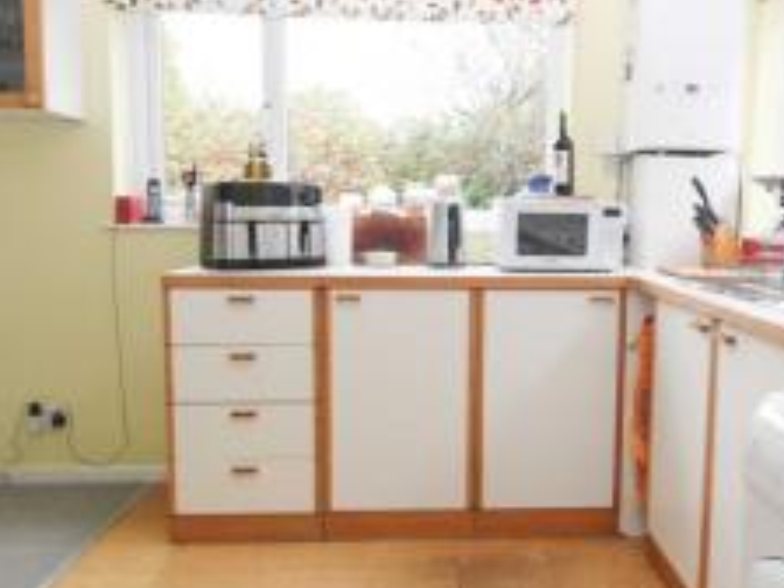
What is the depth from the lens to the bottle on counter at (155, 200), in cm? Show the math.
Edges: (153, 176), (153, 224)
Actual size parallel to the image plane ≈ 17.8 cm
Size in the image = 224 − 176 = 48 px
Focal length ≈ 820 px
Depth = focal length × actual size / size in the image = 820 × 17.8 / 48 = 304.1 cm
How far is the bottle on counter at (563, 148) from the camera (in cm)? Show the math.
Edges: (563, 112), (564, 196)
Actual size parallel to the image plane ≈ 30.3 cm
Size in the image = √((564 − 563)² + (196 − 112)²) = 84 px
Depth = focal length × actual size / size in the image = 820 × 30.3 / 84 = 295.8 cm
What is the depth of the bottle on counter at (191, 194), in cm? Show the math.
Edges: (190, 165), (193, 224)
Actual size parallel to the image plane ≈ 21.7 cm
Size in the image = √((193 − 190)² + (224 − 165)²) = 59 px
Depth = focal length × actual size / size in the image = 820 × 21.7 / 59 = 301.6 cm
